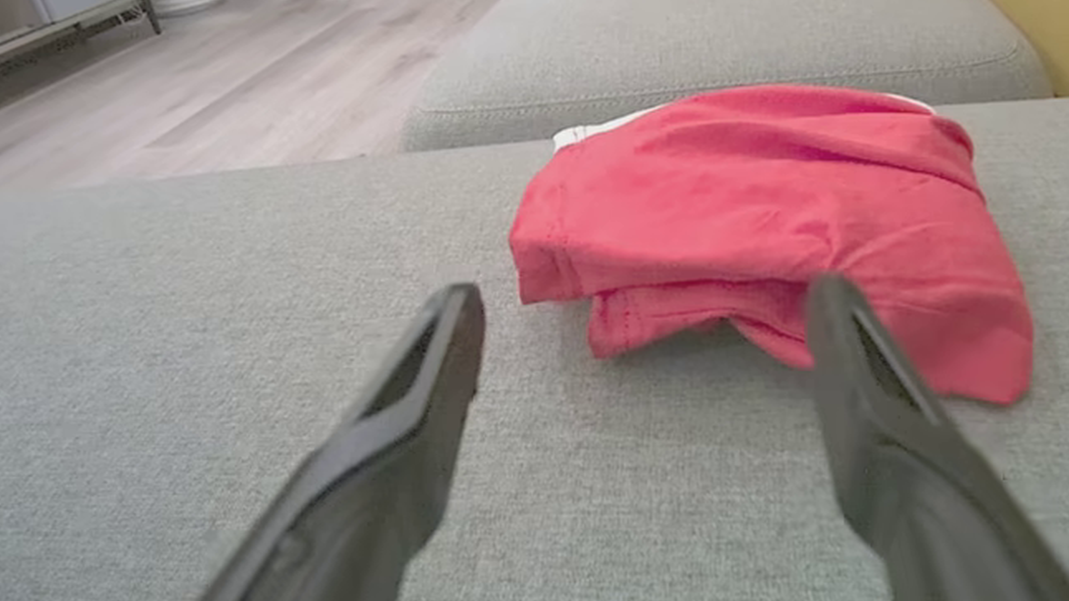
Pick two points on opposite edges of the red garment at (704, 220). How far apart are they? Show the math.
Real size ~ 15.3 cm
Endpoints: (523, 200), (1007, 256)
Size in pixels = sqrt((1007 - 523)**2 + (256 - 200)**2) = 487 px
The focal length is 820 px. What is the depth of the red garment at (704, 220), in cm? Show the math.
Depth = focal length * real size / size in pixels = 820 * 15.3 / 487 = 25.8 cm
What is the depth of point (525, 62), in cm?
72.2
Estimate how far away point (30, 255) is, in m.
0.42
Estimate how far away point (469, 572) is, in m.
0.21
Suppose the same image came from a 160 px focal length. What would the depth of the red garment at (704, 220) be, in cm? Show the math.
Depth = focal length * real size / size in pixels = 160 * 15.3 / 487 = 5.0 cm
